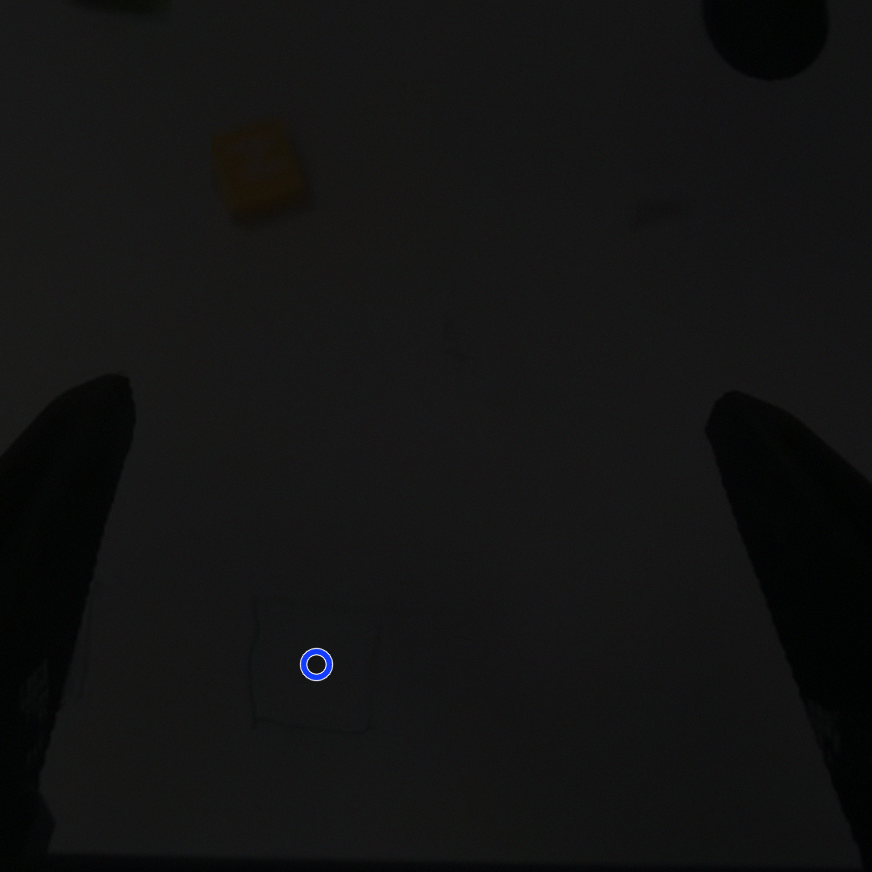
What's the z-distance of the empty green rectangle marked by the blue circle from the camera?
roughly 30.7 cm
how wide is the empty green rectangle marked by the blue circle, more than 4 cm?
yes
